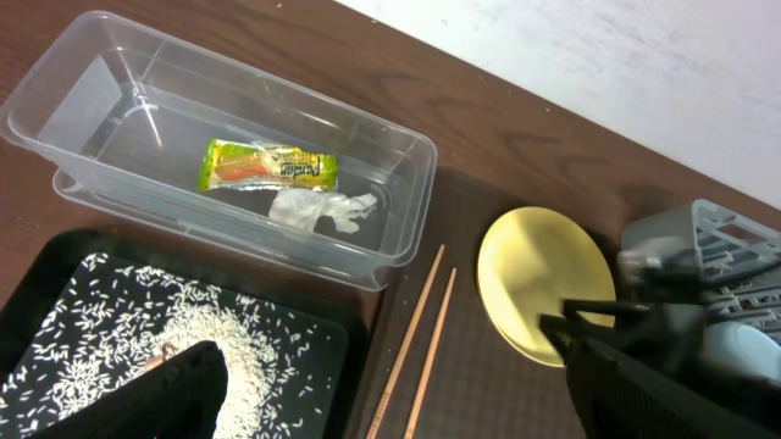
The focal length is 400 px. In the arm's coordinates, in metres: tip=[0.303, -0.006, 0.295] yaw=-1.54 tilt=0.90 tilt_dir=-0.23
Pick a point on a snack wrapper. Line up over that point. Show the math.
Snack wrapper: at (264, 165)
Going straight down, the gripper lands at: (287, 378)
Gap right in the picture ≈ -0.048 m
Gap up in the picture ≈ 0.206 m
Picture right, in the arm's axes = (cos(yaw), sin(yaw)) = (cos(-1.54), sin(-1.54)) = (0.031, -1.000)
Picture up, in the arm's axes = (-sin(yaw), cos(yaw)) = (1.000, 0.031)
Move = gap right × picture right + gap up × picture up = -0.048 × (0.031, -1.000) + 0.206 × (1.000, 0.031) = (0.205, 0.054) m
Target = tip + move = (0.303, -0.006) + (0.205, 0.054) = (0.508, 0.048) m
Distance to move = √(0.205² + 0.054²) = 0.212 m
Lined up before the move (within 0.02 m)? 0.212 ≥ 0.02, so no
